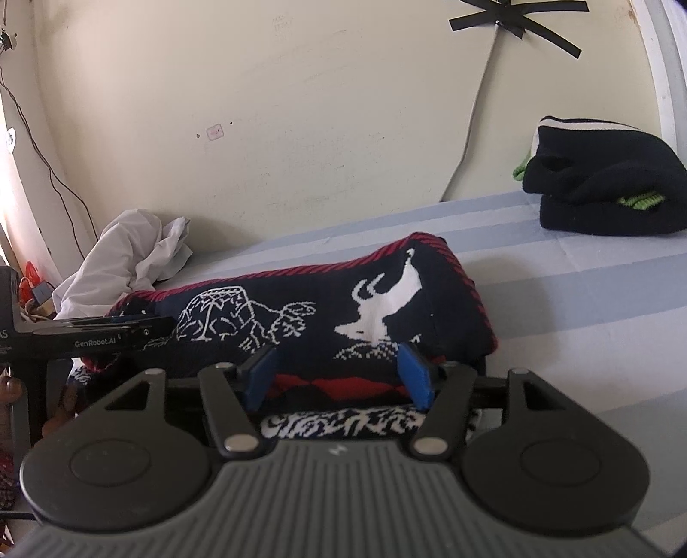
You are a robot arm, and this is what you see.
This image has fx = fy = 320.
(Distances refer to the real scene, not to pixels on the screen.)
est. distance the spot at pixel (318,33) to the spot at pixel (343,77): 80 mm.
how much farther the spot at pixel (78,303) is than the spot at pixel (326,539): 379 mm.
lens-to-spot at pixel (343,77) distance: 380 mm.
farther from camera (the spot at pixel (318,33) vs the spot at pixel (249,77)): The spot at pixel (249,77).
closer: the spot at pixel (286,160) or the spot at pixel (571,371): The spot at pixel (571,371).
